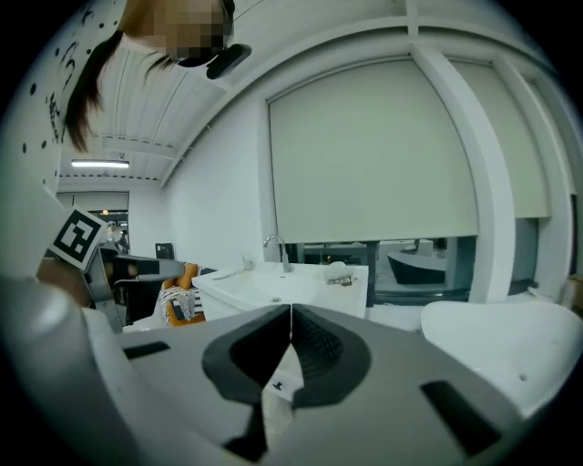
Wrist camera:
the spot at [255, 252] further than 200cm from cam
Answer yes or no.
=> no
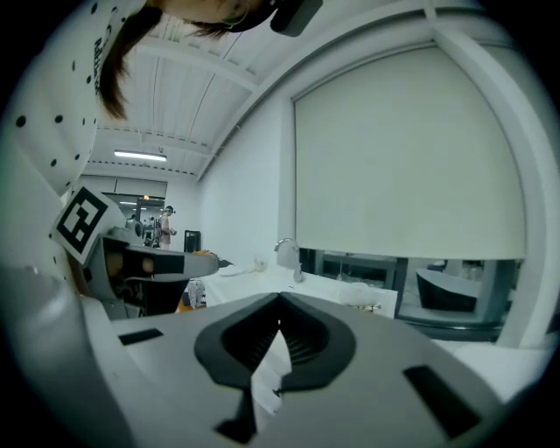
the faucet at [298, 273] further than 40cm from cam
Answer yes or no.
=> yes
